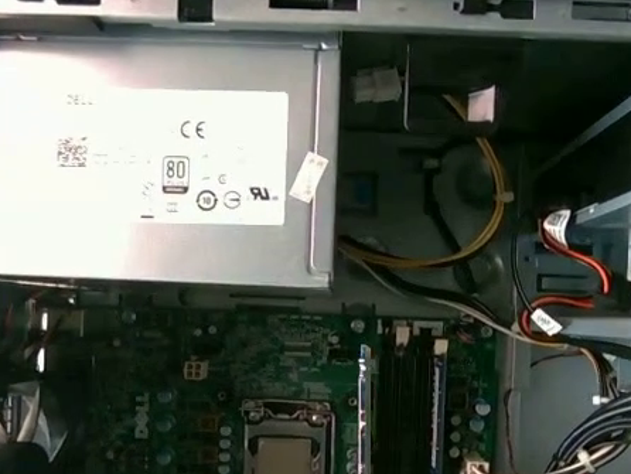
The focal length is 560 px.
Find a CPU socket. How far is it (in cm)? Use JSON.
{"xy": [287, 433], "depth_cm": 31.7}
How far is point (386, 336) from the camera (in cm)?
31.7
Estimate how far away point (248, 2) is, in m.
0.169
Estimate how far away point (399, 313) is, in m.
0.325
